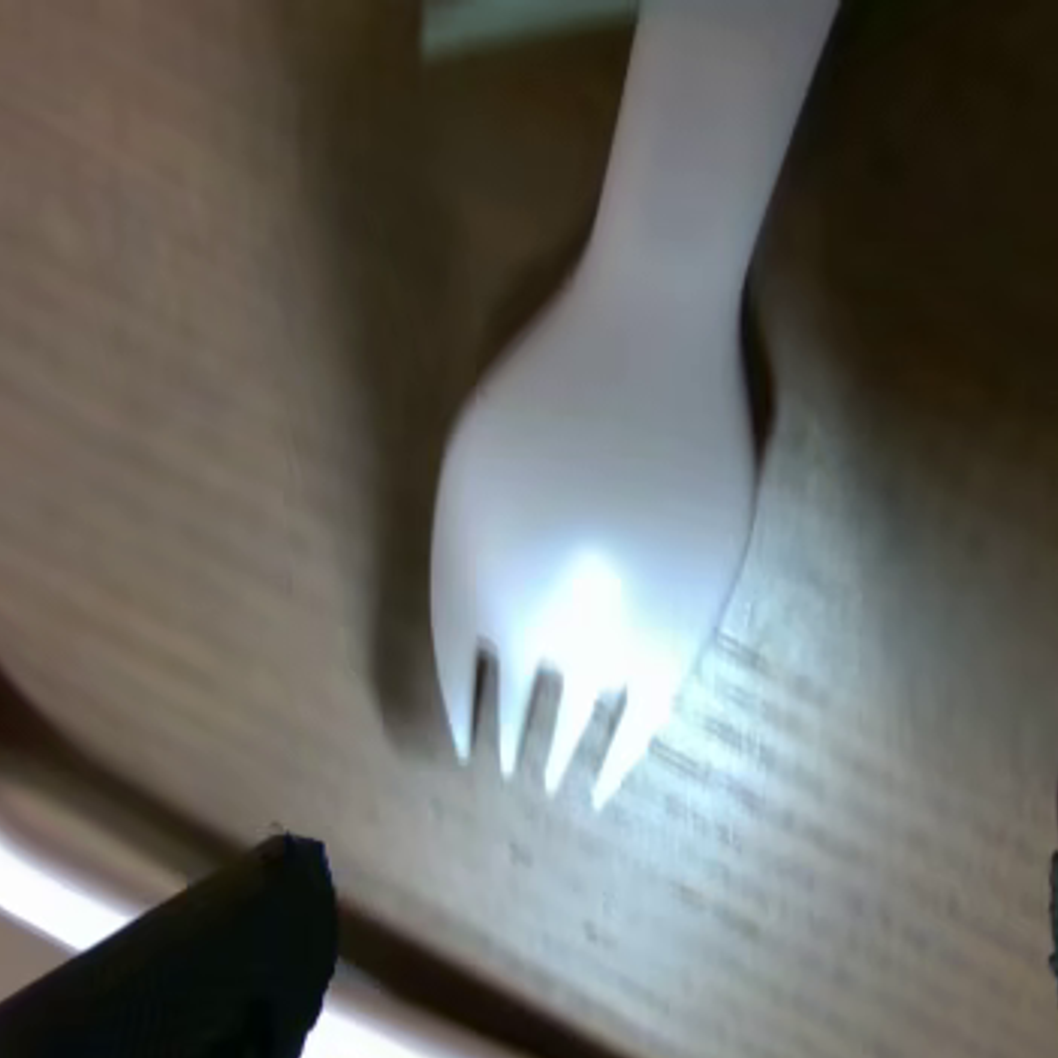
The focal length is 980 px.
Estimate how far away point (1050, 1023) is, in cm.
11.5
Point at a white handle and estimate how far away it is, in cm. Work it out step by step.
Position in the image: (724, 49)
Endpoints: (622, 110), (782, 155)
Apparent size = √((782 − 622)² + (155 − 110)²) = 166 px
True size ≈ 1.2 cm
Depth = focal length × true size / apparent size = 980 × 1.2 / 166 = 7.1 cm
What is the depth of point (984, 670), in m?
0.094
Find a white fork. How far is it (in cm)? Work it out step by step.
Position in the image: (598, 468)
Endpoints: (495, 367), (745, 408)
Apparent size = √((745 − 495)² + (408 − 367)²) = 253 px
True size ≈ 2.1 cm
Depth = focal length × true size / apparent size = 980 × 2.1 / 253 = 8.1 cm
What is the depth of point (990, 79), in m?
0.070
